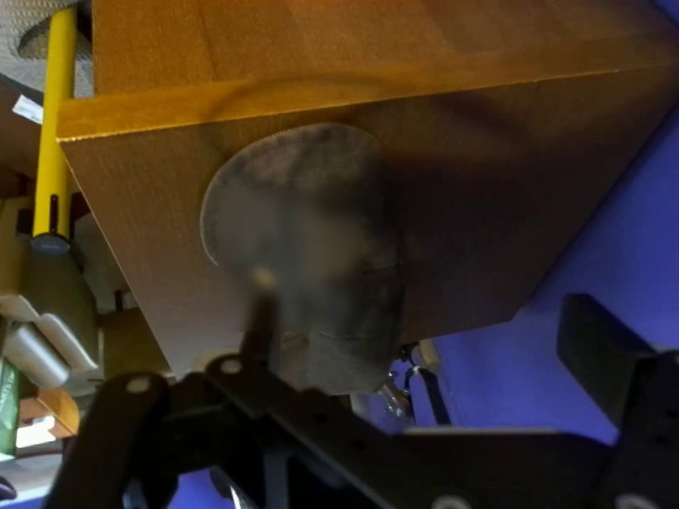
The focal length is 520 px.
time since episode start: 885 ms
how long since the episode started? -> It's been 885 ms since the episode started.
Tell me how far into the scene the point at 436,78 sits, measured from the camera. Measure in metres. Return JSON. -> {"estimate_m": 0.313}
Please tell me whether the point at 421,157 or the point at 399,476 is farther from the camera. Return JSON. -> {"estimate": "point at 421,157"}
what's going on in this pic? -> A soft greyish cap is in front of a brown wooden surface near a dark gripper, with a blue wall on the right and clutter on the left.
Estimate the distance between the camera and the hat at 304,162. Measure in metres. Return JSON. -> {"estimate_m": 0.296}
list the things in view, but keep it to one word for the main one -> hat
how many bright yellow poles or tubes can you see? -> just one
